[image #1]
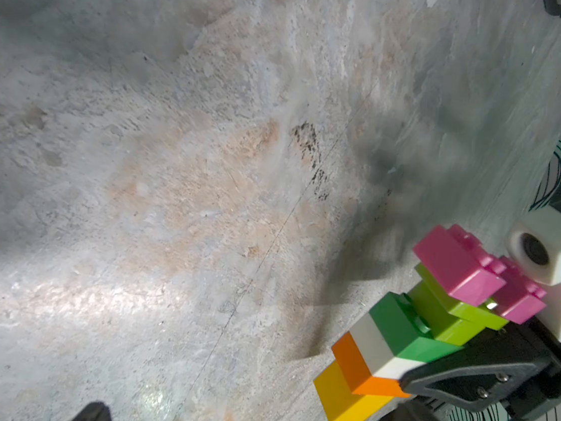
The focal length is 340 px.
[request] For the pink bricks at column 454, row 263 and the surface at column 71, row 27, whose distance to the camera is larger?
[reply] The pink bricks at column 454, row 263.
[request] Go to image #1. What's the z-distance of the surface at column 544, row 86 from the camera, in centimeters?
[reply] Roughly 48.9 centimeters.
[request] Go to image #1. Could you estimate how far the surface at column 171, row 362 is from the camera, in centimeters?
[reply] I'd say 17.7 centimeters.
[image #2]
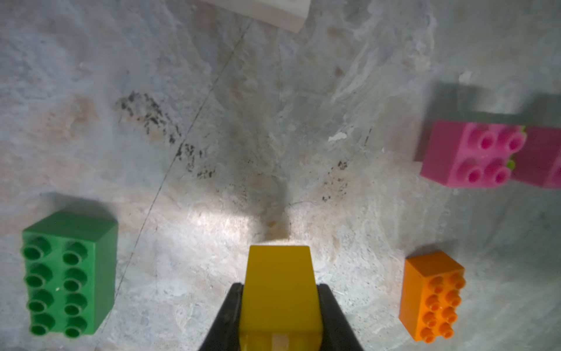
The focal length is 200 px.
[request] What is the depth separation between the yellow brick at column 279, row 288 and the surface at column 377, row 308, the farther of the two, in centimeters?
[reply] Approximately 8.5 centimeters.
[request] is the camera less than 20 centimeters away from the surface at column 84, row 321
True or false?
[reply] true
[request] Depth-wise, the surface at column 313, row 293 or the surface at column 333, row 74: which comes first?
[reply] The surface at column 313, row 293, I think.
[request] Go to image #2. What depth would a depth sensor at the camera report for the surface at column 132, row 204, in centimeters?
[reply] I'd say 12.1 centimeters.
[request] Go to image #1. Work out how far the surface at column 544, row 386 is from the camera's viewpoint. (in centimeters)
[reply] It's 23.3 centimeters away.
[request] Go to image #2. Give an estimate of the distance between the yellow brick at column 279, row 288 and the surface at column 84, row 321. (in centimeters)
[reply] Looks like 12.7 centimeters.
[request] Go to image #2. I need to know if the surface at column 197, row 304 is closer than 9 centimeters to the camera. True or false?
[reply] false
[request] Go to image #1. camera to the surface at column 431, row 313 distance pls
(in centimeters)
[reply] 21.9 centimeters or so.
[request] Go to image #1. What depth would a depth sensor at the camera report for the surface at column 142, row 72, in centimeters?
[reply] Close to 12.7 centimeters.
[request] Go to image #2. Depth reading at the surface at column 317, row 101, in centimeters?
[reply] I'd estimate 11.5 centimeters.
